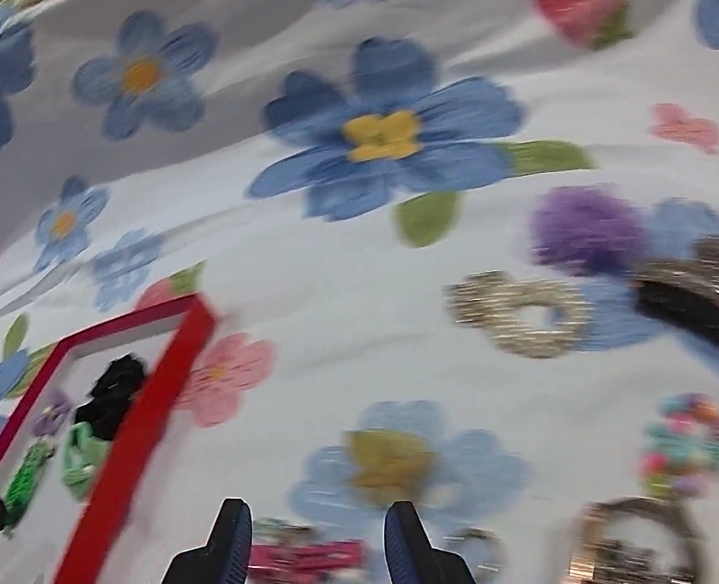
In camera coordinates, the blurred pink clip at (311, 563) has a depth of 18.0 centimeters.
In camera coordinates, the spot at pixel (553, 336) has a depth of 23.8 centimeters.
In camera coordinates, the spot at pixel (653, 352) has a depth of 20.7 centimeters.
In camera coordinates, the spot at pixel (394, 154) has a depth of 45.0 centimeters.
